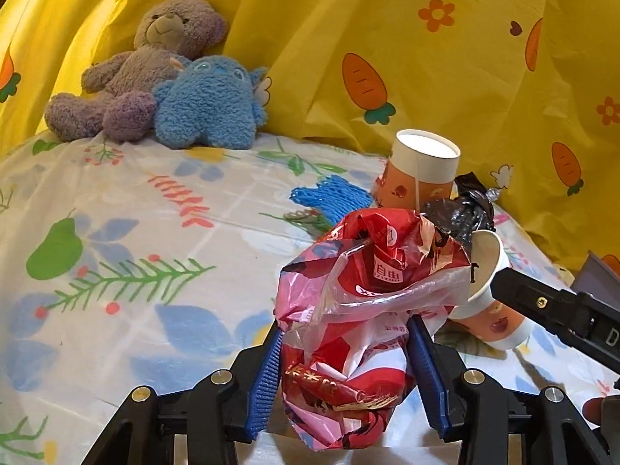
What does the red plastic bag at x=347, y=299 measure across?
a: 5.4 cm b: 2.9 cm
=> a: 5.4 cm
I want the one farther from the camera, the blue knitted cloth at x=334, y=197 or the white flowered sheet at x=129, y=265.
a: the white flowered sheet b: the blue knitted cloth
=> b: the blue knitted cloth
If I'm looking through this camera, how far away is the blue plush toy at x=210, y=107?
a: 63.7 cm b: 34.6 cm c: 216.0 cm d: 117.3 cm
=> b: 34.6 cm
